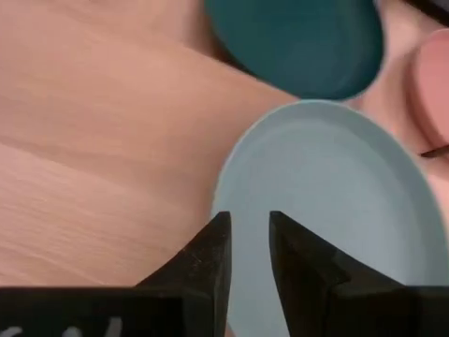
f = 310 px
If you stood behind the camera looking the way it points, which hand would be on the side of the round matte light blue plate seen at (318, 167): right or left?
=> right
To push the round matte light blue plate seen at (318, 167) off the farther of the photo's left and right edges, which side of it do I poke, right or left?
=> right
Starting from the middle of the photo, should the arm slide right or left to touch the dark teal plate seen at (306, 43)?
=> right
